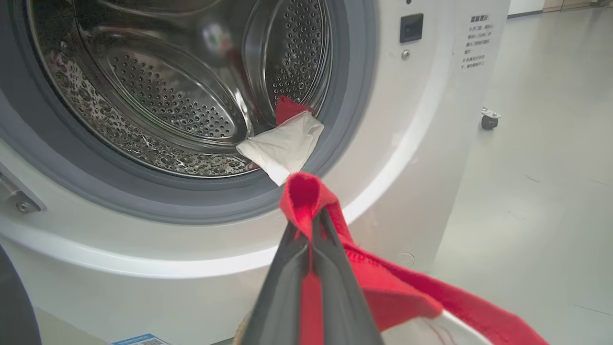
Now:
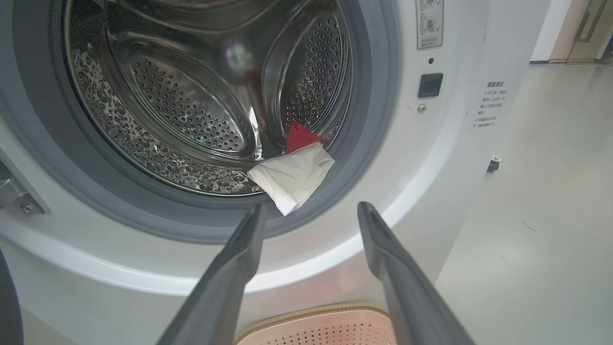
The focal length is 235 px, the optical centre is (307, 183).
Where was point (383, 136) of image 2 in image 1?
[369, 90]
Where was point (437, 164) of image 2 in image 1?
[428, 114]
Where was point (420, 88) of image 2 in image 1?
[401, 32]
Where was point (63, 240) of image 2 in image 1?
[63, 235]
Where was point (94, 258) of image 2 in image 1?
[96, 250]
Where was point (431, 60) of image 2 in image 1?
[408, 1]
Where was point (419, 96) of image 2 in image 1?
[401, 41]
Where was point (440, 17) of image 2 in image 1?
out of view
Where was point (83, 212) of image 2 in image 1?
[77, 204]
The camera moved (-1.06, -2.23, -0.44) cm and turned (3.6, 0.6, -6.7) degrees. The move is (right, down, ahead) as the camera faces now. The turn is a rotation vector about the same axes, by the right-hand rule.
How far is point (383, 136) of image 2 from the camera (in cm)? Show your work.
Same point in image 1: (369, 90)
Lens distortion: small
Without the rotation = (369, 90) rotated by (-3.6, -0.6, 6.7) degrees = (374, 114)
Disparity in y = 114 - 136 = -22 px
Pixels from centre = 114 - 183 = -69 px
Depth = (focal length * move down - pixels from centre * move ahead) / disparity = (235 * (-2.23) - (-69) * (-0.44)) / (-22) = (-524.05 - 30.36) / (-22) = -554.41 / (-22) = 25.2 cm
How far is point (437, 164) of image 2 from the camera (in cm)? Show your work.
Same point in image 1: (428, 114)
Lens distortion: small
Without the rotation = (428, 114) rotated by (-3.6, -0.6, 6.7) degrees = (429, 144)
Disparity in y = 144 - 164 = -20 px
Pixels from centre = 144 - 183 = -39 px
Depth = (focal length * move down - pixels from centre * move ahead) / disparity = (235 * (-2.23) - (-39) * (-0.44)) / (-20) = (-524.05 - 17.16) / (-20) = -541.21 / (-20) = 27.1 cm
